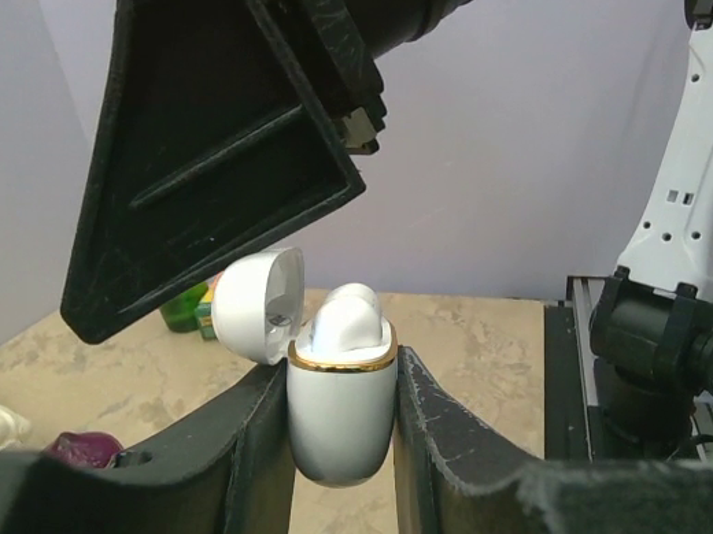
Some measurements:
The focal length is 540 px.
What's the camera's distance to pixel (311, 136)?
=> Around 131 millimeters.
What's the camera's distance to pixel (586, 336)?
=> Around 602 millimeters.
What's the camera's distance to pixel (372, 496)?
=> Around 434 millimeters.
